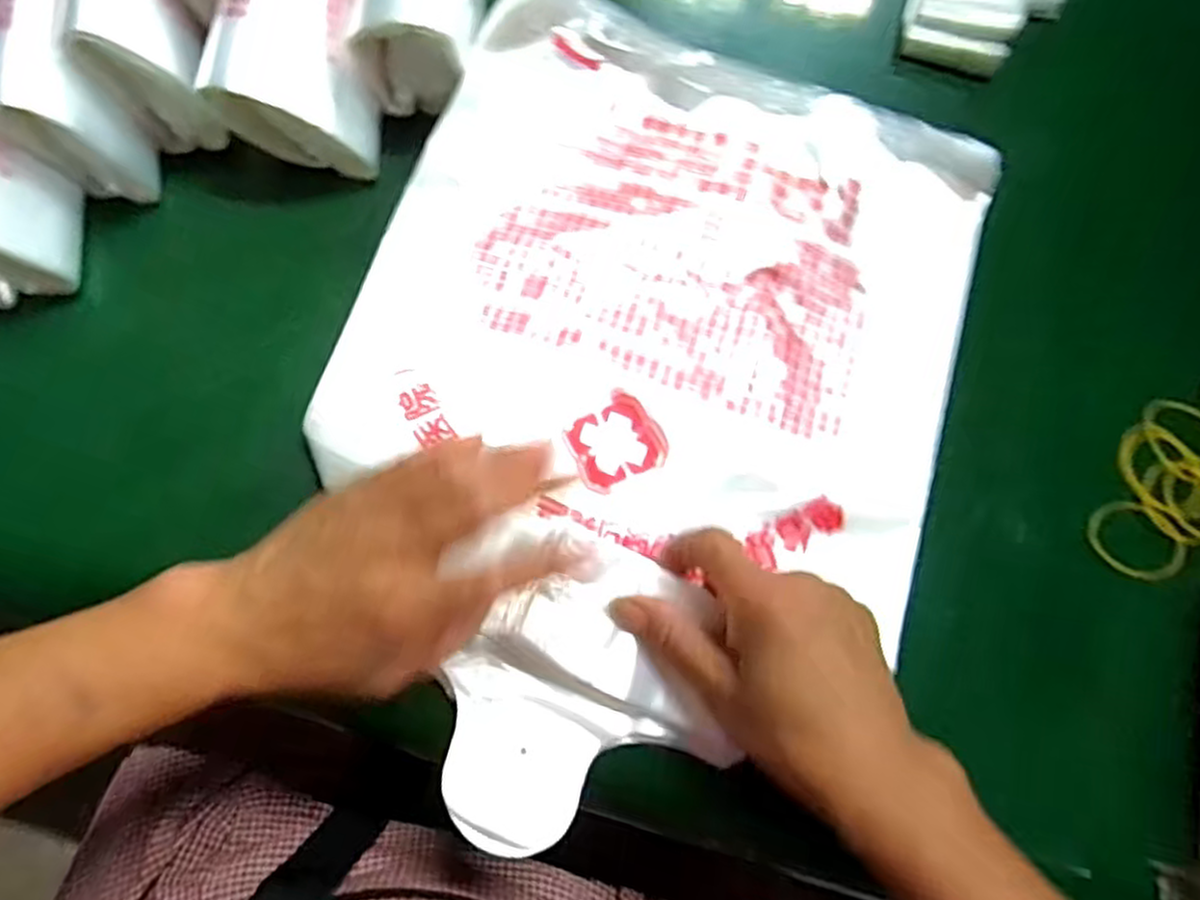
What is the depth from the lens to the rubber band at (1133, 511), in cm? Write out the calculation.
Edge pixels: (1093, 511), (1172, 577)
True size across the line of sight ≈ 5.2 cm
Apparent size = √((1172 − 1093)² + (577 − 511)²) = 103 px
Focal length ≈ 740 px
Depth = focal length × true size / apparent size = 740 × 5.2 / 103 = 37.4 cm
